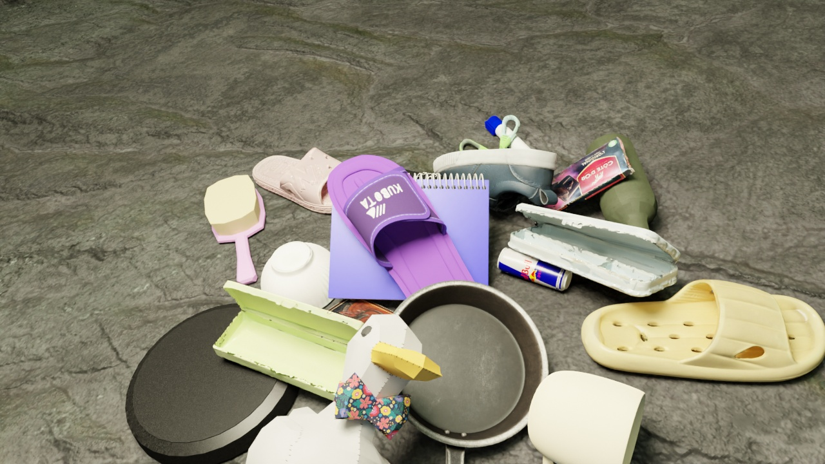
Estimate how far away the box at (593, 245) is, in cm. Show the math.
Edges: (510, 233), (678, 271)
Physical span across the line of sight ≈ 21.7 cm
Span in pixels = √((678 - 510)² + (271 - 233)²) = 172 px
Focal length ≈ 590 px
Depth = focal length × physical span / span in pixels = 590 × 21.7 / 172 = 74.4 cm
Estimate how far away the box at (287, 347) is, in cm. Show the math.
Edges: (223, 286), (352, 336)
Physical span across the line of sight ≈ 16.3 cm
Span in pixels = √((352 - 223)² + (336 - 286)²) = 138 px
Depth = focal length × physical span / span in pixels = 590 × 16.3 / 138 = 69.7 cm
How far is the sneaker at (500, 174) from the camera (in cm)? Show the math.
Edges: (432, 169), (555, 167)
Physical span across the line of sight ≈ 18.1 cm
Span in pixels = √((555 - 432)² + (169 - 167)²) = 123 px
Depth = focal length × physical span / span in pixels = 590 × 18.1 / 123 = 86.8 cm
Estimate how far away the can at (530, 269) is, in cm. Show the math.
Edges: (498, 256), (569, 285)
Physical span across the line of sight ≈ 10.2 cm
Span in pixels = √((569 - 498)² + (285 - 256)²) = 77 px
Depth = focal length × physical span / span in pixels = 590 × 10.2 / 77 = 78.2 cm
